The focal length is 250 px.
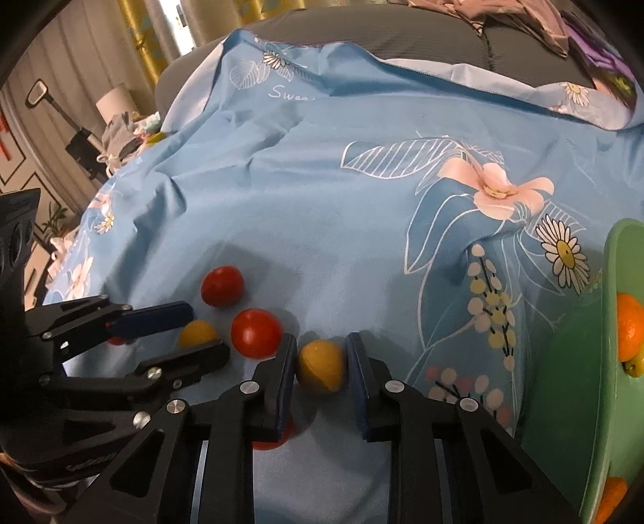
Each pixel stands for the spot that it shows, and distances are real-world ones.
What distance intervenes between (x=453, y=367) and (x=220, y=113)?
0.482 metres

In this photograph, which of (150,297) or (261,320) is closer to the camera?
(261,320)

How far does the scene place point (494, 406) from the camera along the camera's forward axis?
0.066 meters

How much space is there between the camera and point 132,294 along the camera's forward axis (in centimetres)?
18.0

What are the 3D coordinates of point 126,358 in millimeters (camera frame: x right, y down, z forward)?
(-156, 65, 145)

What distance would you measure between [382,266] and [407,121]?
216 mm

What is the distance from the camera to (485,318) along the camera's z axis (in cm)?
8.6

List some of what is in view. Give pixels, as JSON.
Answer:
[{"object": "green bowl", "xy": [580, 362]}]

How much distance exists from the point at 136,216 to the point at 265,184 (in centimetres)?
13.7

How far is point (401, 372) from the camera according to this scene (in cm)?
11.2

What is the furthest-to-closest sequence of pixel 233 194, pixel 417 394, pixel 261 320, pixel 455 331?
pixel 233 194 → pixel 261 320 → pixel 455 331 → pixel 417 394

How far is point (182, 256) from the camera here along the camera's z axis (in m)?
0.192

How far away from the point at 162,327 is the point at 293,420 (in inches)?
3.95

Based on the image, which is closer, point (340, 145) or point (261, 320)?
point (261, 320)

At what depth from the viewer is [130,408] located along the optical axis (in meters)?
0.068

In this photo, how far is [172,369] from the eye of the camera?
0.100 meters

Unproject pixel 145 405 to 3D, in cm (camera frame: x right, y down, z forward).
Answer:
(-7.2, 5.3, 7.3)

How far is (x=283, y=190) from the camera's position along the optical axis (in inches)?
7.83
